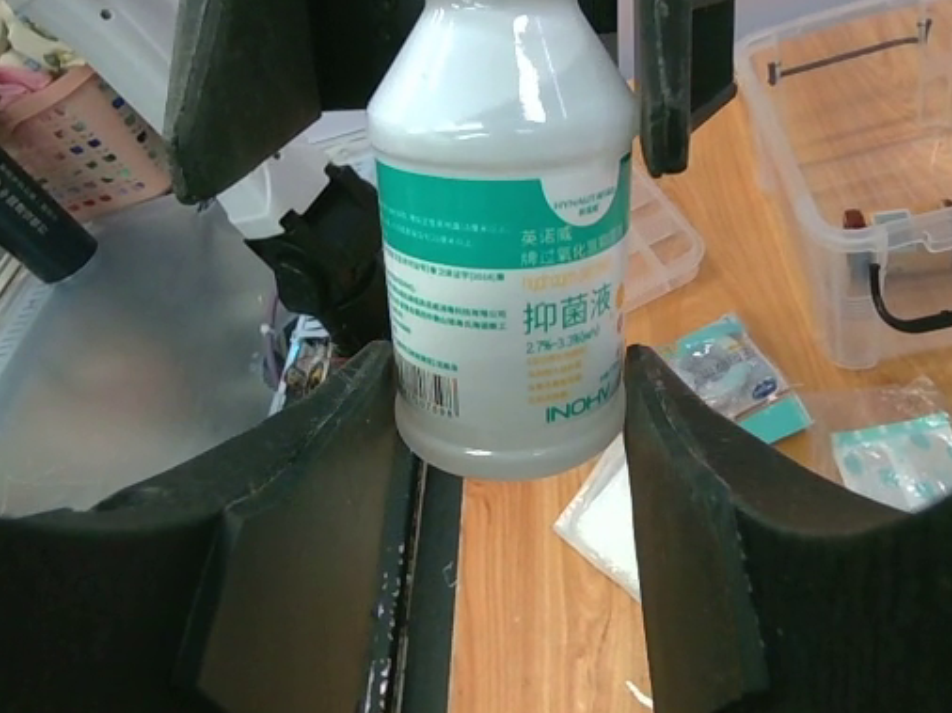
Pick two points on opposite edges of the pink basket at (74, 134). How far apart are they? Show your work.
True span ≈ 15.8 cm
Opposite edges: (35, 95), (140, 200)
Span in the image = sqrt((140 - 35)^2 + (200 - 95)^2) = 148 px
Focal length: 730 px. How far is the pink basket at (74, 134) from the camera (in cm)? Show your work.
Distance from the camera = focal length * true span / span in the image = 730 * 15.8 / 148 = 77.9 cm
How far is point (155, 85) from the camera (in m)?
0.41
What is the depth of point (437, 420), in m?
0.13
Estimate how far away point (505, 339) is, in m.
0.12
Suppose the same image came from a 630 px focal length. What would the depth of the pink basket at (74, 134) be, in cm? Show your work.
Distance from the camera = focal length * true span / span in the image = 630 * 15.8 / 148 = 67.3 cm
